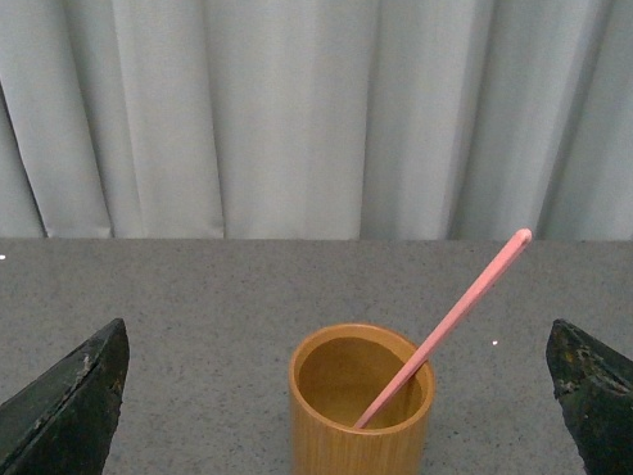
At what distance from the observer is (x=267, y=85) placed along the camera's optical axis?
0.543m

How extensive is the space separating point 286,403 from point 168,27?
36.7 centimetres

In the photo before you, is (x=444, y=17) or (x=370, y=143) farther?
(x=370, y=143)

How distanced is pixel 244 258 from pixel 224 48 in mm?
235

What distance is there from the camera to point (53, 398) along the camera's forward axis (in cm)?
7.4

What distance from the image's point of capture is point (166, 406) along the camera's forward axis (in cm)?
41.8

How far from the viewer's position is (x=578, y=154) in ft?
2.167

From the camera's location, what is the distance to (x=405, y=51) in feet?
1.815

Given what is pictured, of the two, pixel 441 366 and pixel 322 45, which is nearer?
pixel 441 366

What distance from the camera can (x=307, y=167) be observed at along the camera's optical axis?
0.587 meters

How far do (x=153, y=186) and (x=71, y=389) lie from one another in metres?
0.536

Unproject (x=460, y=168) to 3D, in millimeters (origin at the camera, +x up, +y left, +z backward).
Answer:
(85, -176, -638)

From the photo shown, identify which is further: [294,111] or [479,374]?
[294,111]

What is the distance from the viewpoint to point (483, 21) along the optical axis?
531 mm

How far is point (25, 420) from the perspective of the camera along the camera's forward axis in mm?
70

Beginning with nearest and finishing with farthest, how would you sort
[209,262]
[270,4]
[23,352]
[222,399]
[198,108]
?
[222,399] < [23,352] < [270,4] < [198,108] < [209,262]

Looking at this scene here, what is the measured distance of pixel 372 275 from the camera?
0.580m

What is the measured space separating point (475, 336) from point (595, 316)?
136 millimetres

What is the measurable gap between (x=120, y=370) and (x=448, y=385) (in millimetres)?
402

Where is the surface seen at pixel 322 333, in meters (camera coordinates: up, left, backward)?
(-0.058, -0.004, -0.316)

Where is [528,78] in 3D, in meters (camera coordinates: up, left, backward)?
(0.181, -0.241, -0.588)

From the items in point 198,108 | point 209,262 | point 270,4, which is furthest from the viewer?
point 209,262

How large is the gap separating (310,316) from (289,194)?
0.533 ft
